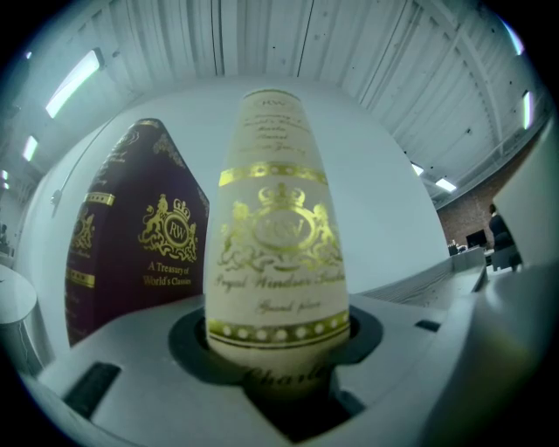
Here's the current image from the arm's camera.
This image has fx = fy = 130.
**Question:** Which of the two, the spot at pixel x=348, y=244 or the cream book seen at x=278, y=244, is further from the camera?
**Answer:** The spot at pixel x=348, y=244

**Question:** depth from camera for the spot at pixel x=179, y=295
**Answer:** 10.9 cm

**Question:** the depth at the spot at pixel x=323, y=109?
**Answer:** 48.6 cm

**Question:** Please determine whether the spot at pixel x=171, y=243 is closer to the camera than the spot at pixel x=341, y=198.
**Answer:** Yes

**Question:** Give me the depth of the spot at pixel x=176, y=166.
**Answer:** 11.3 cm

